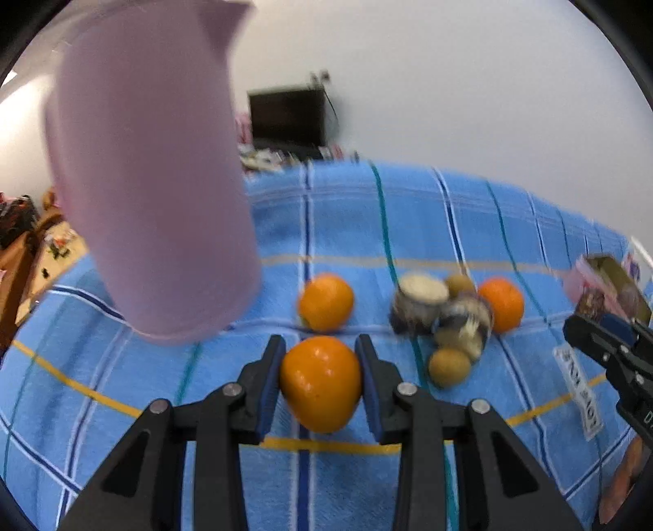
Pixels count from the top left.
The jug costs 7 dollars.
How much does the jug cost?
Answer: The jug costs 7 dollars.
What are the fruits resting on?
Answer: A checked cloth
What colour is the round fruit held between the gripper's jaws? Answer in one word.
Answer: Orange
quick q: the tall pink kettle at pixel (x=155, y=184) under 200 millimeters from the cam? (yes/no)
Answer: Yes.
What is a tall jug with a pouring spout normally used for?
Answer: It is used for holding and pouring drinks such as water.
